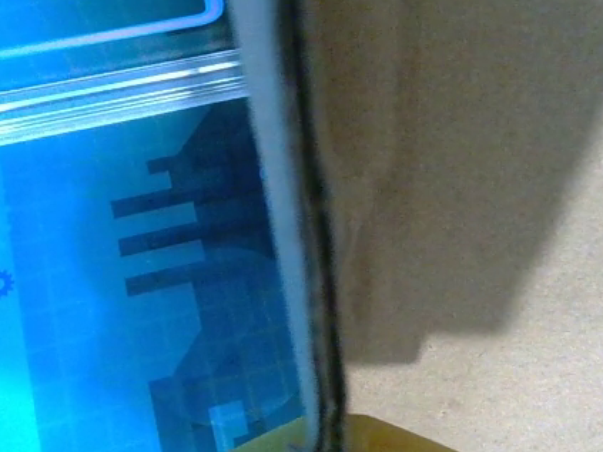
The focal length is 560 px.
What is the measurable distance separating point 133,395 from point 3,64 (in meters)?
0.349

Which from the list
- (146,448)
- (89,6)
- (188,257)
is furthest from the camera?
(188,257)

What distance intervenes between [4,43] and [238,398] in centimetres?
40.4

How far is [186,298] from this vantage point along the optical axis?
0.584 meters

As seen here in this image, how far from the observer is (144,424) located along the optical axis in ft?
1.808

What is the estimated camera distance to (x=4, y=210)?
1.974 feet

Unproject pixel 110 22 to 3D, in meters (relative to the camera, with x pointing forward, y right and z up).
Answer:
(0.536, -0.179, 0.191)

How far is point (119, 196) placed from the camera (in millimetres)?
610

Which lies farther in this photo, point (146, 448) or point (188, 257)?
point (188, 257)

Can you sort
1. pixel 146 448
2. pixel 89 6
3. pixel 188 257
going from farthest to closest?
1. pixel 188 257
2. pixel 146 448
3. pixel 89 6

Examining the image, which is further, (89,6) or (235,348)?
(235,348)

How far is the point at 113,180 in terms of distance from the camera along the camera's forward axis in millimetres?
614

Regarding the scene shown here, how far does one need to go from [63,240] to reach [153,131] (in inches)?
5.91

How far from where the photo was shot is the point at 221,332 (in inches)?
22.67

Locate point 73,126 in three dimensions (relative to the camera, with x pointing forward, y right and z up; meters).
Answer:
(0.621, -0.247, 0.108)

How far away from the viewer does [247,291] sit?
58.8cm

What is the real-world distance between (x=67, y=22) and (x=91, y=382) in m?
0.344

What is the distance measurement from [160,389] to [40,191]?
24.7cm

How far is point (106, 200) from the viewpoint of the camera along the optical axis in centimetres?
60.8

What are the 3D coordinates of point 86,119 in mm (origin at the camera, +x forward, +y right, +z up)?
(620, -233, 116)

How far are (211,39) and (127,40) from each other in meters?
0.084

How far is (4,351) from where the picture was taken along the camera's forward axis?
0.566 metres
